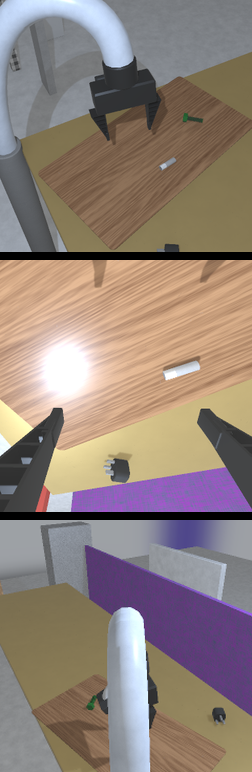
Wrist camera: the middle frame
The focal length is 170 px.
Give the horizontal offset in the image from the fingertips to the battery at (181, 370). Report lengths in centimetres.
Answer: Right 9 cm
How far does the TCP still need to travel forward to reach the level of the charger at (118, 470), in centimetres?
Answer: Approximately 13 cm
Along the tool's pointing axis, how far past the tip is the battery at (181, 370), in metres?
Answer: Approximately 0.12 m
